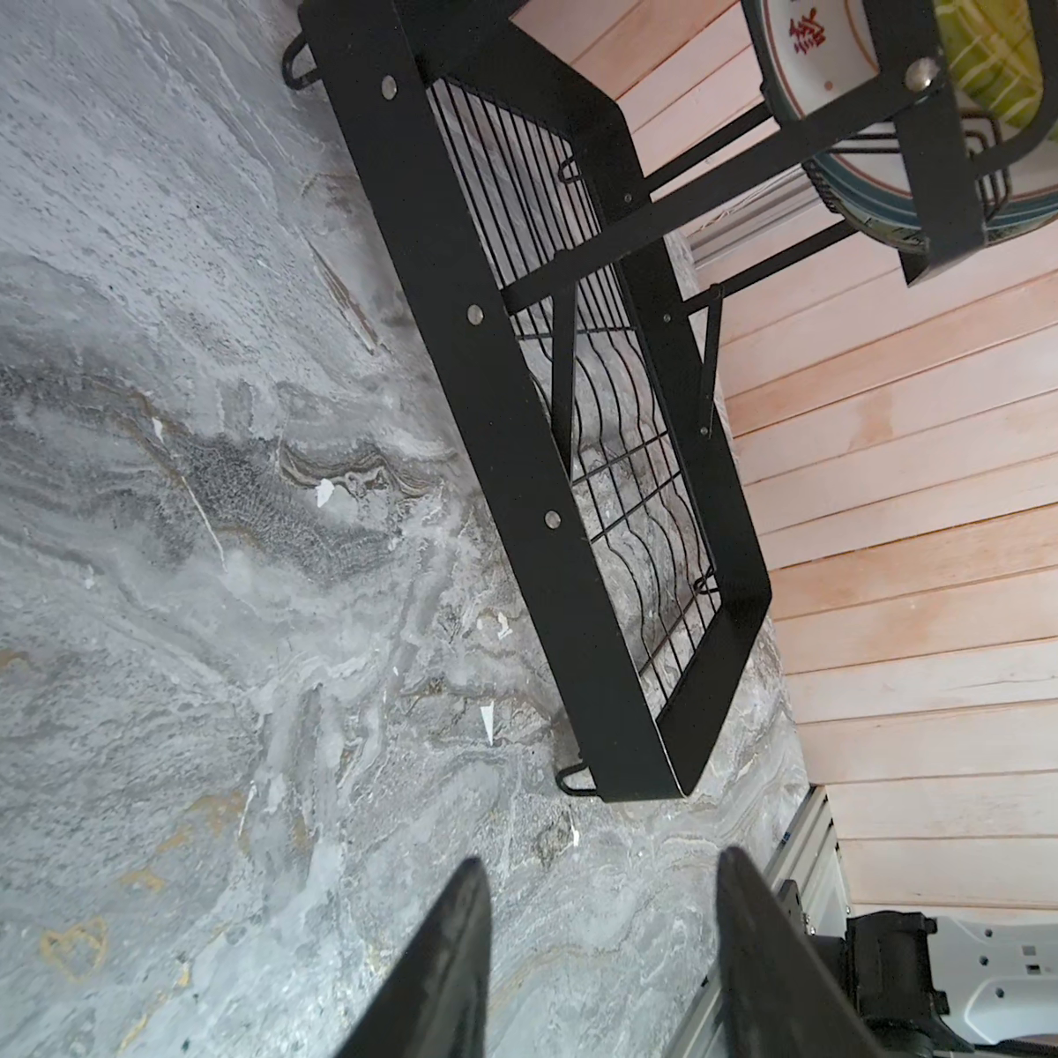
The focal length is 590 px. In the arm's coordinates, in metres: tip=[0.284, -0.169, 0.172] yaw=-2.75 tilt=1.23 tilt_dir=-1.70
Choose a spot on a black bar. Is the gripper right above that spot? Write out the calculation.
Black bar: pixel (876, 97)
Spot straight below the gripper: (149, 891)
Gap right in the image ≈ 0.050 m
Gap up in the image ≈ 0.210 m
Image right, in the arm's axes = (cos(yaw), sin(yaw)) = (cos(-2.75), sin(-2.75)) = (-0.924, -0.382)
Image up, in the arm's axes = (-sin(yaw), cos(yaw)) = (0.382, -0.924)
Move = gap right * image right + gap up * image up = 0.050 * (-0.924, -0.382) + 0.210 * (0.382, -0.924) = (0.034, -0.213) m
Goal = tip + move = (0.284, -0.169) + (0.034, -0.213) = (0.318, -0.382) m
Length of the move = sqrt(0.034^2 + (-0.213)^2) = 0.216 m
Lined up (within 0.02 m)? 0.216 >= 0.02, so no
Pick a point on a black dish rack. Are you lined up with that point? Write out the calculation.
Black dish rack: pixel (606, 457)
Spot straight below the gripper: (149, 891)
Gap right in the image ≈ 0.201 m
Gap up in the image ≈ 0.254 m
Image right, in the arm's axes = (cos(yaw), sin(yaw)) = (cos(-2.75), sin(-2.75)) = (-0.924, -0.382)
Image up, in the arm's axes = (-sin(yaw), cos(yaw)) = (0.382, -0.924)
Move = gap right * image right + gap up * image up = 0.201 * (-0.924, -0.382) + 0.254 * (0.382, -0.924) = (-0.089, -0.311) m
Goal = tip + move = (0.284, -0.169) + (-0.089, -0.311) = (0.195, -0.480) m
Length of the move = sqrt((-0.089)^2 + (-0.311)^2) = 0.323 m
Lined up (within 0.02 m)? 0.323 >= 0.02, so no
